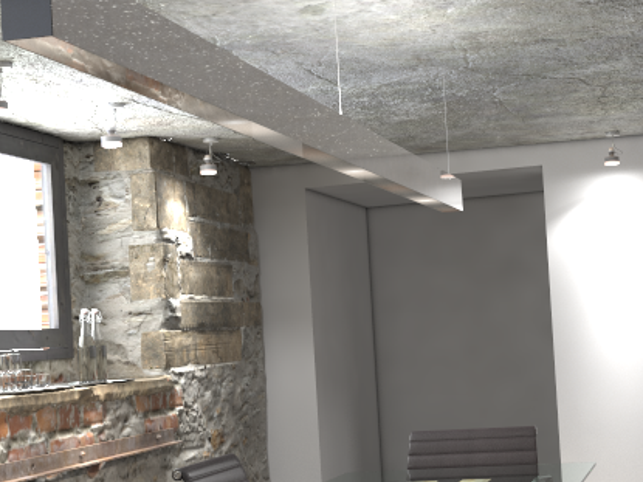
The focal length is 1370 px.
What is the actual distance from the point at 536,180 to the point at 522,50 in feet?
10.5

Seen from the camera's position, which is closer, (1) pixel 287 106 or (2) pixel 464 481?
(1) pixel 287 106

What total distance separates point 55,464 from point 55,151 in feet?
5.33

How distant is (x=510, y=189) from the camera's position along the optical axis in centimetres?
828

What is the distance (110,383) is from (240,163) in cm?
217

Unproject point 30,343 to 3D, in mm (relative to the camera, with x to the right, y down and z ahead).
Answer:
(-1184, 421, 5759)

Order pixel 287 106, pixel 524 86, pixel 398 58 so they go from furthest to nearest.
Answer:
pixel 524 86 > pixel 398 58 > pixel 287 106

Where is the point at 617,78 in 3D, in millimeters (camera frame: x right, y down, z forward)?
(1160, -640, 5330)

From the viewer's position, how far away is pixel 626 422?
6.94 m

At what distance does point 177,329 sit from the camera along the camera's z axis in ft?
20.8

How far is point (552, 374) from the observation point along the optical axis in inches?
331

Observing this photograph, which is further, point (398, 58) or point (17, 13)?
point (398, 58)

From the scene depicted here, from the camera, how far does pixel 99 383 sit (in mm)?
5490

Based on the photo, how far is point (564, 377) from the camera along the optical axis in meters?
7.04

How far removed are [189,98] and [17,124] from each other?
3554mm

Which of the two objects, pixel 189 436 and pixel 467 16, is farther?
pixel 189 436

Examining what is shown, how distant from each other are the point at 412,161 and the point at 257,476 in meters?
3.50

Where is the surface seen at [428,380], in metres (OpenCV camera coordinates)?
(0.67, 0.88, 8.62)

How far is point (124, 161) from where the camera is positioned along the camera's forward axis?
627 centimetres

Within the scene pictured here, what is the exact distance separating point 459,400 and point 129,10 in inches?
262

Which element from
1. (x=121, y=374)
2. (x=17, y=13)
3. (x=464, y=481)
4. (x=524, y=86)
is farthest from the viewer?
(x=121, y=374)

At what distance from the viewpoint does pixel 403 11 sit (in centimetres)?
408

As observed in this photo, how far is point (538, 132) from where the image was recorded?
674 cm
